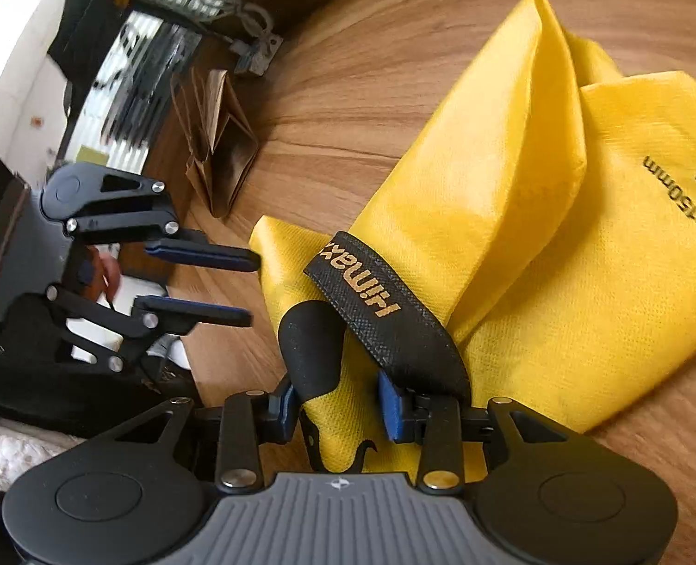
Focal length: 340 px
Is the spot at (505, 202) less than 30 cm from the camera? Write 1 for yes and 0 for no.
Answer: 1
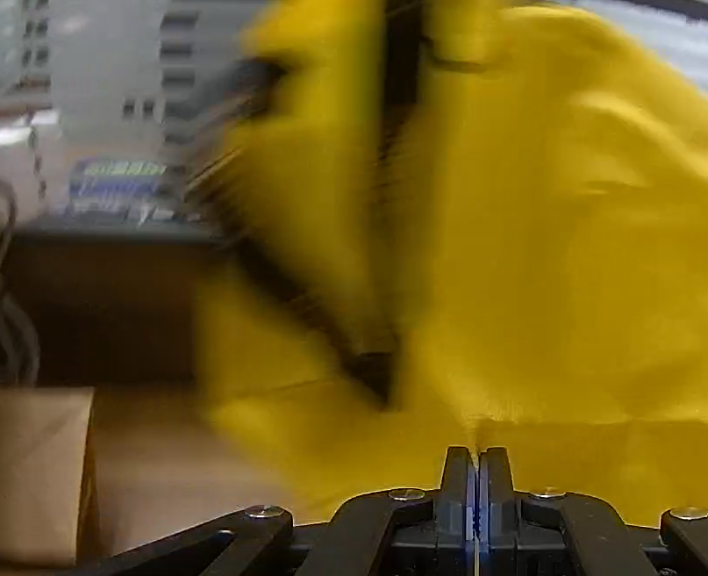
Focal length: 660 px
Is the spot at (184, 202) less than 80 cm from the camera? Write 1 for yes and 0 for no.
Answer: 1
